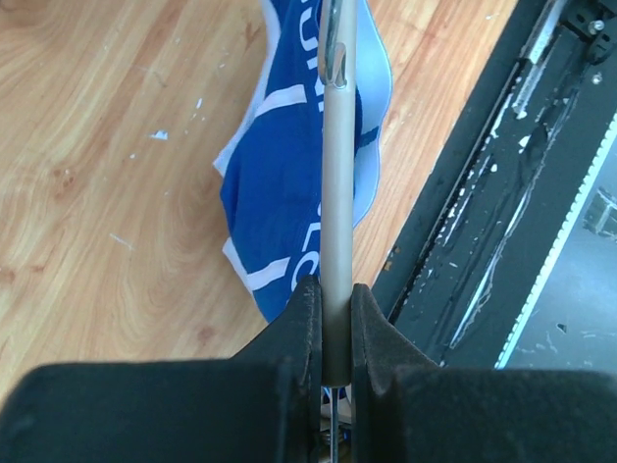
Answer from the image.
Give an estimate of the distance between the surface at x=82, y=294 and the surface at x=179, y=240.
[A] 0.087m
[B] 0.159m
Answer: [A]
I need to know if the surface at x=34, y=304 is closer than 0.2m to the camera.
[A] No
[B] Yes
Answer: [A]
is the surface at x=82, y=294 closer than 0.9m to the camera
[A] No
[B] Yes
Answer: [B]
